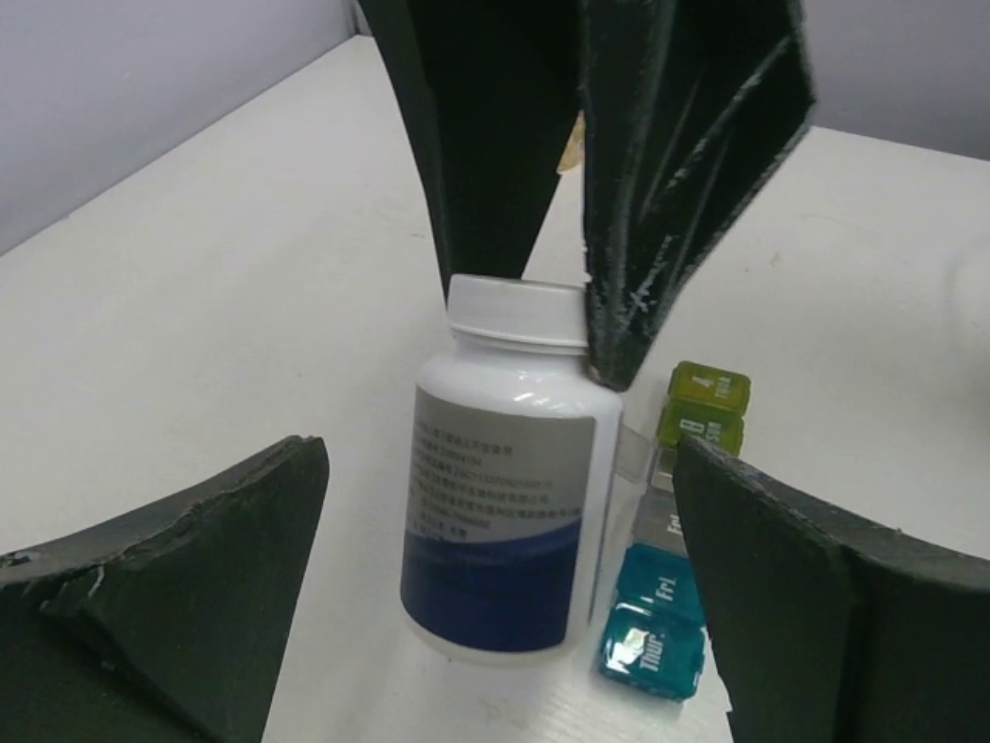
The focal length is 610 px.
The white cap seen at (537, 313) lies ahead of the gripper tips, along the gripper axis, by 0.010 m.
The lateral offset of the white cap seen at (537, 313) from the gripper fingertips is 0.009 m right.
The distance separating the white plastic pill bottle seen at (514, 426) from the fingertips is 0.025 m.
